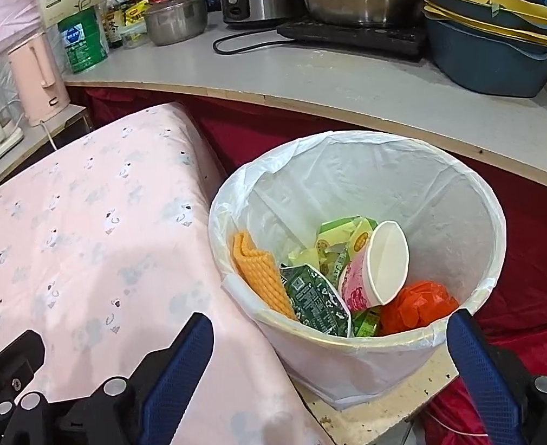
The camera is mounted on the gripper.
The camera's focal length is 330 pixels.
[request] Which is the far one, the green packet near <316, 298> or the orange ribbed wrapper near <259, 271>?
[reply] The green packet.
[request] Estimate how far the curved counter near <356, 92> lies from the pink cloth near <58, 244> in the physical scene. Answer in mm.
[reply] 410 mm.
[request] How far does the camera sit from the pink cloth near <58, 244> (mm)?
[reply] 332 mm.
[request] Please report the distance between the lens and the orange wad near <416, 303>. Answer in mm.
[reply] 258 mm.
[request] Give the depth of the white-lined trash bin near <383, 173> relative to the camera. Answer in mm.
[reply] 370 mm.
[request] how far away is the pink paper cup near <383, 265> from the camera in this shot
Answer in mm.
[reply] 301 mm.
